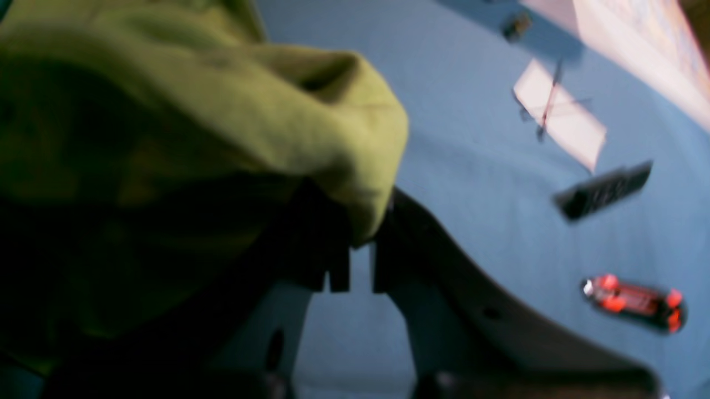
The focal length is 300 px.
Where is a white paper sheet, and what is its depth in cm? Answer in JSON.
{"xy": [560, 118], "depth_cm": 38.0}
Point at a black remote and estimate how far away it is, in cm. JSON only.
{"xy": [604, 190], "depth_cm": 33.0}
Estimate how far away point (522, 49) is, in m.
0.395
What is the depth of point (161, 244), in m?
0.165
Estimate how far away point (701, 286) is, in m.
0.381
